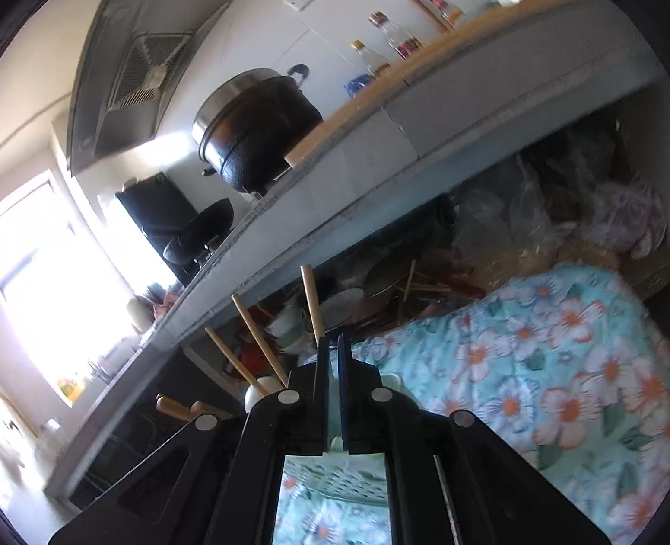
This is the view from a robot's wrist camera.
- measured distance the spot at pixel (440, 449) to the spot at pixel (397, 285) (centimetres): 53.4
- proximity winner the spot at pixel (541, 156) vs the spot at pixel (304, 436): spot at pixel (304, 436)
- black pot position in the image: (254, 128)
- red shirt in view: no
